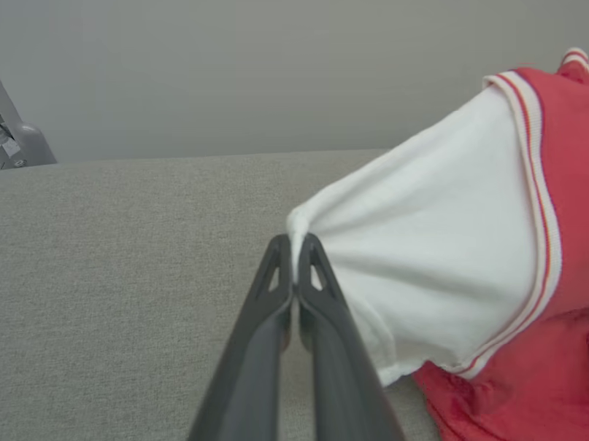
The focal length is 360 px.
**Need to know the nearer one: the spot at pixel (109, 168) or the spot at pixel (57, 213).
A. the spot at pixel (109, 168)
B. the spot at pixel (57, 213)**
B

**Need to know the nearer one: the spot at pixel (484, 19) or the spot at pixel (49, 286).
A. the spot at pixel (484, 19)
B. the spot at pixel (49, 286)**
B

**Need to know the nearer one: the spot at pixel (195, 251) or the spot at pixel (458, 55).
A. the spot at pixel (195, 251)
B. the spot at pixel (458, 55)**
A

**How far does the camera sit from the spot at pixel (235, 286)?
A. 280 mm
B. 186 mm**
A

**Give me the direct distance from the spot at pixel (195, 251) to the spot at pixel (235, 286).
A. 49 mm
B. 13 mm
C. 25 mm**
A

